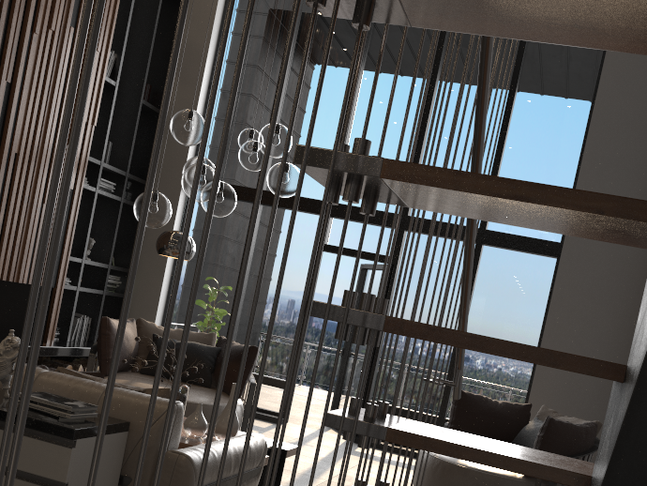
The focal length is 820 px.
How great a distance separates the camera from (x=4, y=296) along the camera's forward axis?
25.4 feet

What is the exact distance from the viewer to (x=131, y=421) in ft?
11.1

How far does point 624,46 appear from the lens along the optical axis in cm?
113

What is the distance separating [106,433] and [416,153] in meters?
6.36

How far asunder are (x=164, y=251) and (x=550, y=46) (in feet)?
15.7

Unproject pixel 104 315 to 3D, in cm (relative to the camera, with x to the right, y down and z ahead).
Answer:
(-254, 85, 961)

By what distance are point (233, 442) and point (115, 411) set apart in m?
0.66

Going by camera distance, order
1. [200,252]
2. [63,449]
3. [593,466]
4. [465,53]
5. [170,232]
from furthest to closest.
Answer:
[465,53]
[170,232]
[63,449]
[593,466]
[200,252]

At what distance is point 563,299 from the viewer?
823cm

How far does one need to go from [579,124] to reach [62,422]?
6975 mm

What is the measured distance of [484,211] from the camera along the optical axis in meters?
1.32

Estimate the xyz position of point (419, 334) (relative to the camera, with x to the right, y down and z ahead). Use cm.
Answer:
(17, 16, 142)

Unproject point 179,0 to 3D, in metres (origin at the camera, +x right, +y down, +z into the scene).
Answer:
(-1.61, -2.70, 9.86)

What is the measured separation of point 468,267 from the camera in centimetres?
238

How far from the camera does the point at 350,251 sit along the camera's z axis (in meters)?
9.10

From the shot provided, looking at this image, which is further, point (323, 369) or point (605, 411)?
point (323, 369)

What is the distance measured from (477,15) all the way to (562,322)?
294 inches

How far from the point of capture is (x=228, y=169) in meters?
9.76

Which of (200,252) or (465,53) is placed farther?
(465,53)

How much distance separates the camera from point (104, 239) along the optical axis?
9232 mm

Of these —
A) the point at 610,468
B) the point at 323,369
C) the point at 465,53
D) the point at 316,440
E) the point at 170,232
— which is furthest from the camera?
the point at 323,369

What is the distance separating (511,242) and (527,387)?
5.01ft

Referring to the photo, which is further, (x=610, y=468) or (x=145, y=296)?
(x=145, y=296)
